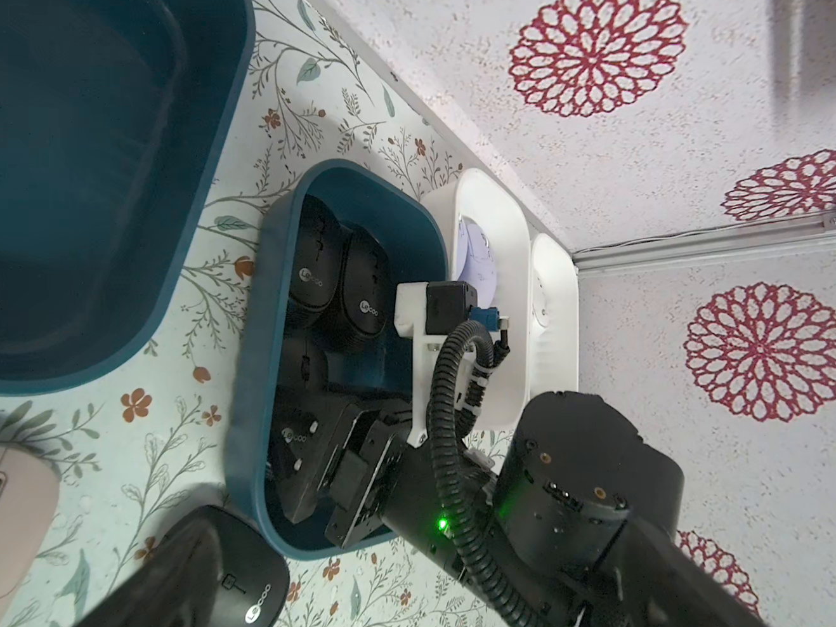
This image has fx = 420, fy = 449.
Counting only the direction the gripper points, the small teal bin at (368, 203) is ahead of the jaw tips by 28.5cm.
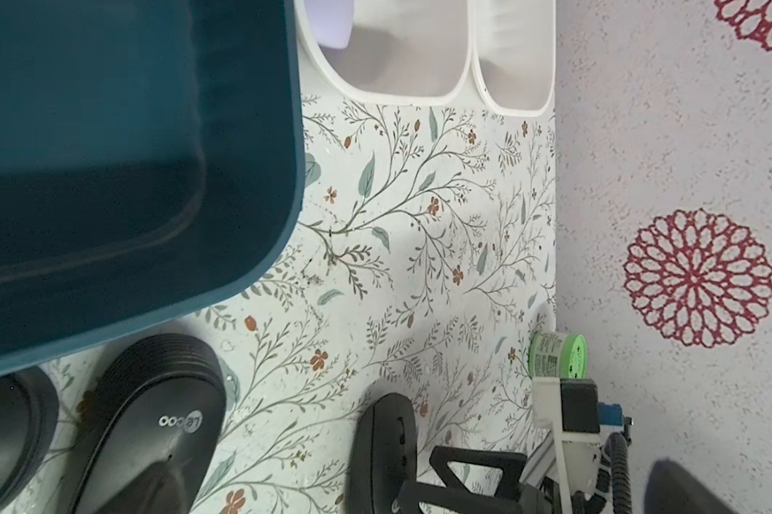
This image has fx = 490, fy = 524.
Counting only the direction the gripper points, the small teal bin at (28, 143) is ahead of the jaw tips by 11.9cm.
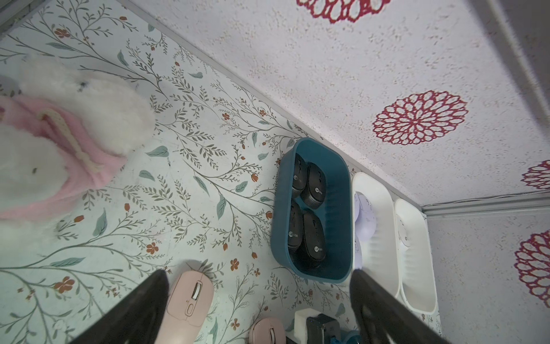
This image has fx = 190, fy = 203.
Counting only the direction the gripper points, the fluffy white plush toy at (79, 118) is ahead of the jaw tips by 11.8cm.
